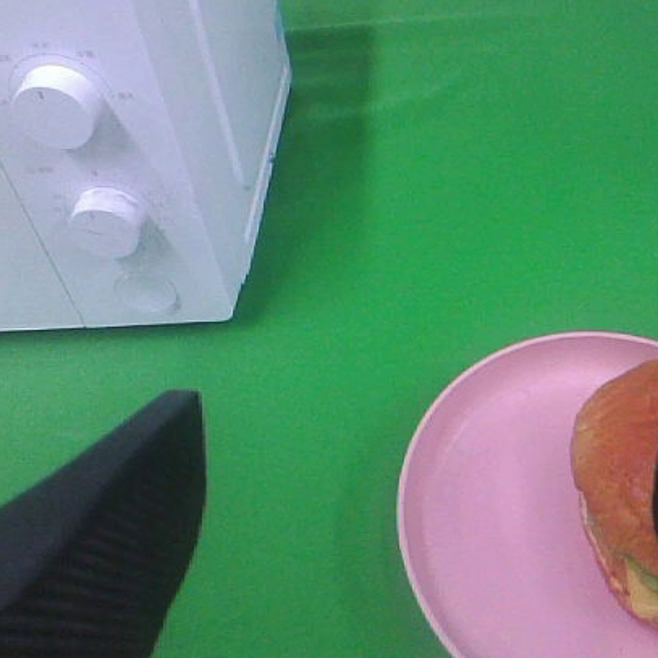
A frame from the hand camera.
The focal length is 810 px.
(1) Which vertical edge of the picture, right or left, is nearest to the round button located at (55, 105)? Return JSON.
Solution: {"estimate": "left"}
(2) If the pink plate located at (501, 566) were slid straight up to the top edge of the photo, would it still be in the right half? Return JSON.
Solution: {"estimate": "yes"}
